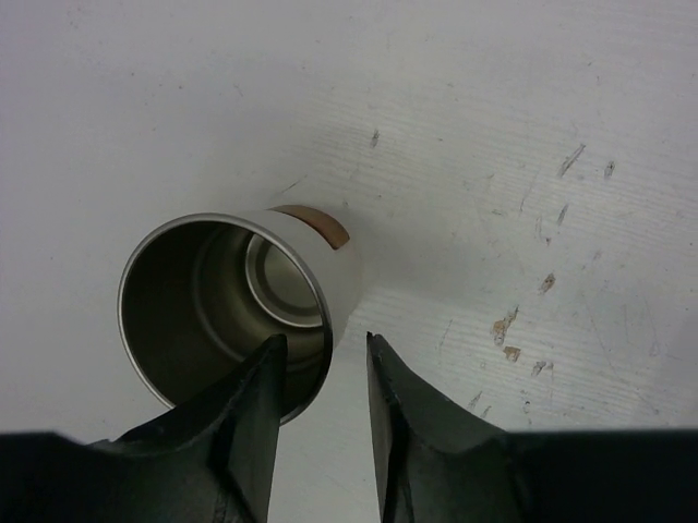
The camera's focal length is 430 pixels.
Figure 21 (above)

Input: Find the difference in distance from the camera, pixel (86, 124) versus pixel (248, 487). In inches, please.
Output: Approximately 6.4 inches.
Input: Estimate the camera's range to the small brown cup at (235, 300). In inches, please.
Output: Approximately 7.8 inches.
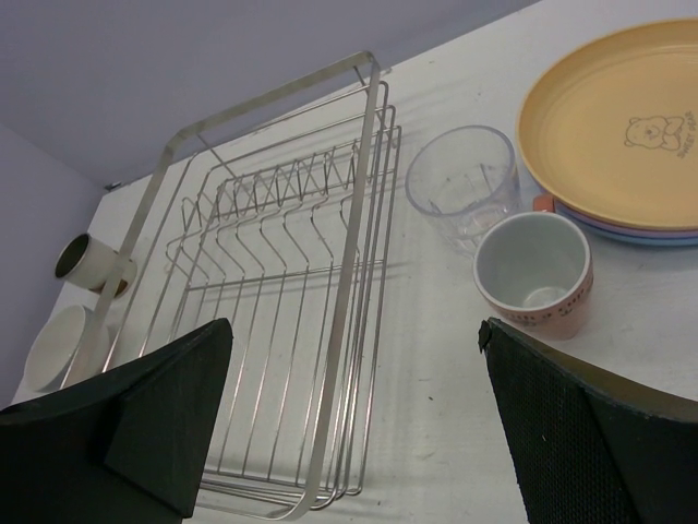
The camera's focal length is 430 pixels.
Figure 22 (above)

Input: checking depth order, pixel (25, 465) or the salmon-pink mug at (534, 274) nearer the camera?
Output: Pixel (25, 465).
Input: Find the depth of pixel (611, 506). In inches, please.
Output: Approximately 3.0 inches.
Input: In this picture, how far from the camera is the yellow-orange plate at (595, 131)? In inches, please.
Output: Approximately 13.5 inches.
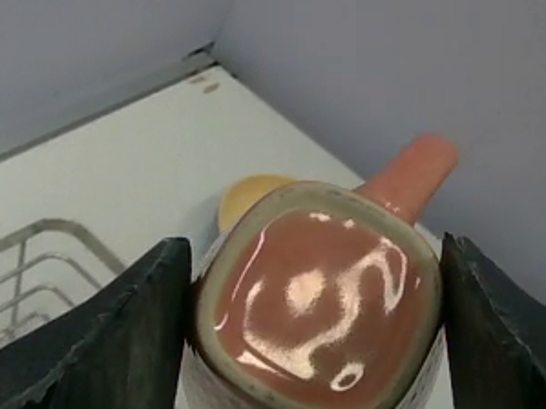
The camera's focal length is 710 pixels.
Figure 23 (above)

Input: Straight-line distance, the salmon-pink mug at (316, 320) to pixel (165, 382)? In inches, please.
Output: Approximately 1.1 inches.
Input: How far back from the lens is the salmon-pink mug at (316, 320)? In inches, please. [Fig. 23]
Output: Approximately 5.2 inches.
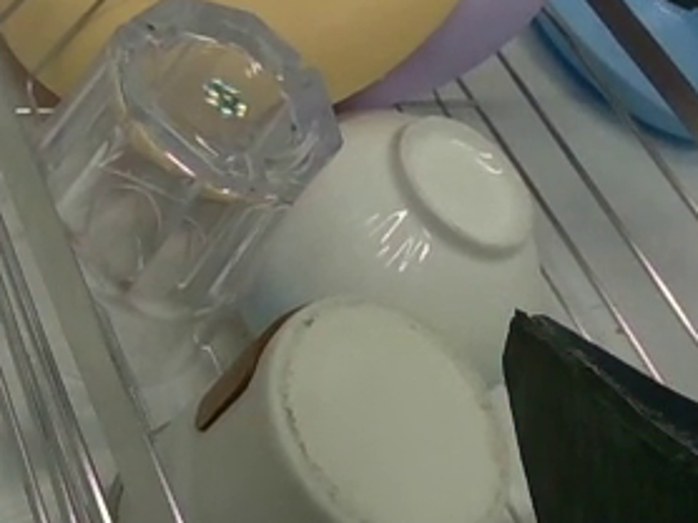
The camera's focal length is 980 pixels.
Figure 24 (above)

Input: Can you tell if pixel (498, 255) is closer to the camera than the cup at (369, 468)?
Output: Nope.
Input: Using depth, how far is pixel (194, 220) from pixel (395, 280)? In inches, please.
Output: Approximately 3.2 inches.
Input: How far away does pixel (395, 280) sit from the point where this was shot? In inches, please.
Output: Approximately 12.0 inches.
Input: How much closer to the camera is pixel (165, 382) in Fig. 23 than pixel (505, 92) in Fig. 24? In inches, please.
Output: 17.2 inches.
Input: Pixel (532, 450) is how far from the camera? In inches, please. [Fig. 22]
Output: Approximately 4.4 inches.
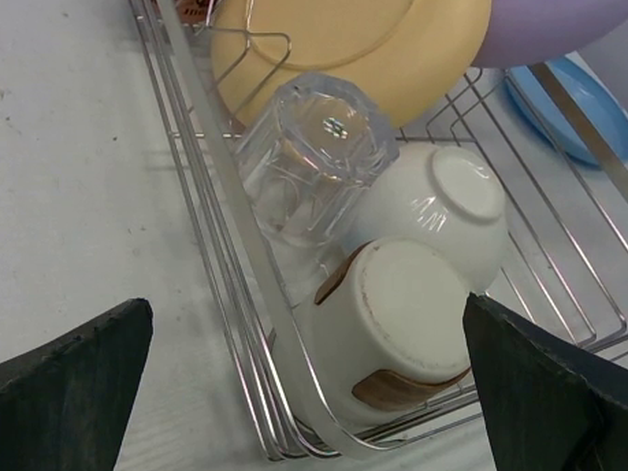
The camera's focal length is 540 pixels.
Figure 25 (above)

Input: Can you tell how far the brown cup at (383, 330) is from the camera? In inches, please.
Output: Approximately 8.0 inches.
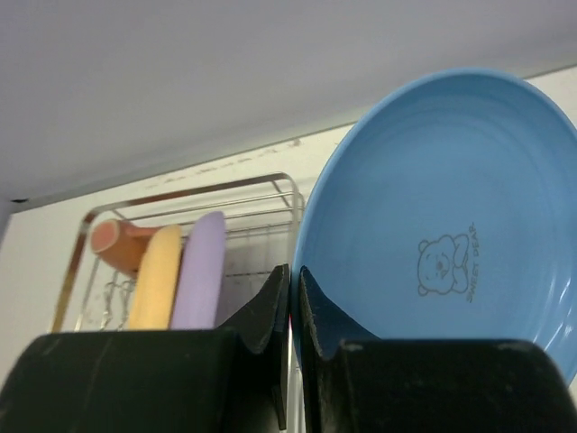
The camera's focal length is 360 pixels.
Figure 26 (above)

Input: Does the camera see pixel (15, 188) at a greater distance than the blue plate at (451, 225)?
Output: Yep.
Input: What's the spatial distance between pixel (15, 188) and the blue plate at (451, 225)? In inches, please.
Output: Approximately 33.3 inches.
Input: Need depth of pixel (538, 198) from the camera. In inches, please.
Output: Approximately 7.8 inches.
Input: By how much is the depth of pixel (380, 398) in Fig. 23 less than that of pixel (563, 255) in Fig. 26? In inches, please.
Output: 3.0 inches.
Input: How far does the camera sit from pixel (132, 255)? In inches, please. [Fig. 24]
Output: Approximately 9.9 inches.
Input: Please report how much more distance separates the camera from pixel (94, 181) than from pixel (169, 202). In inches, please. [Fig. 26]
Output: Approximately 4.2 inches.
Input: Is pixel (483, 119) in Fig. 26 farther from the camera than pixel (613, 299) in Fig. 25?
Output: Nope.
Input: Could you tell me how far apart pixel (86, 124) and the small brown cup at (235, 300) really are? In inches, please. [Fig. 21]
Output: Approximately 5.2 inches.
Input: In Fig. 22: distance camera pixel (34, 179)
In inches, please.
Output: Approximately 31.7 inches.
